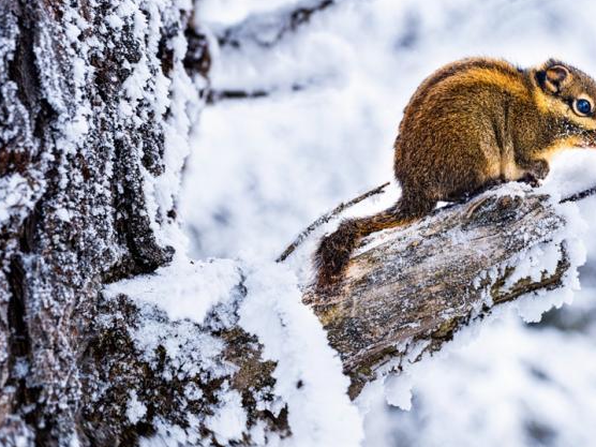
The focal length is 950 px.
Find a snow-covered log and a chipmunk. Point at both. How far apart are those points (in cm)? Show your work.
Snow-covered log: at (438, 279), depth: about 37.1 cm
Chipmunk: at (477, 139), depth: about 47.7 cm
Offset in the image plane: about 6.6 cm
Depth offset = 47.7 - 37.1 = 10.6 cm
Distance = sqrt(offset in the image plane^2 + depth offset^2) = sqrt(6.6^2 + 10.6^2) = 12.5 cm
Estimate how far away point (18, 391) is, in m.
0.298
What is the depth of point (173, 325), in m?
0.334
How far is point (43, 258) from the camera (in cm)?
30.4
